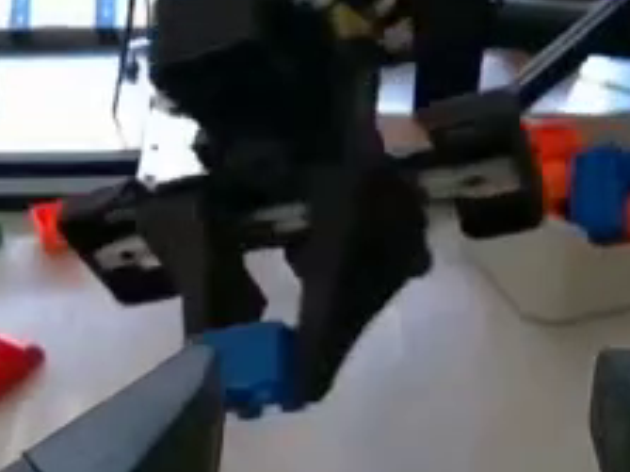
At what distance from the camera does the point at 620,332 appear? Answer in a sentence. In this image, the depth of the point at 620,332 is roughly 60.7 centimeters.
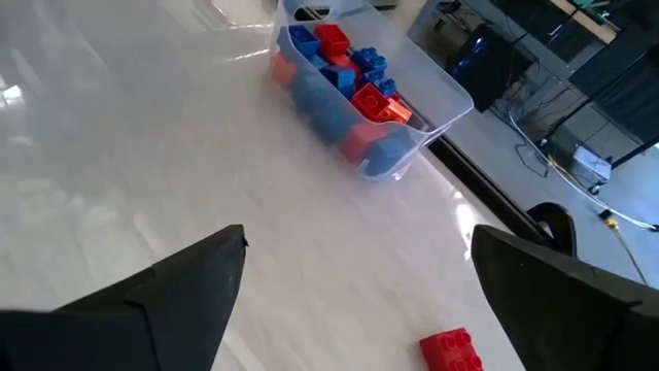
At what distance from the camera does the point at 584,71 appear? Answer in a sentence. In this image, the depth of the point at 584,71 is roughly 258.4 centimeters.
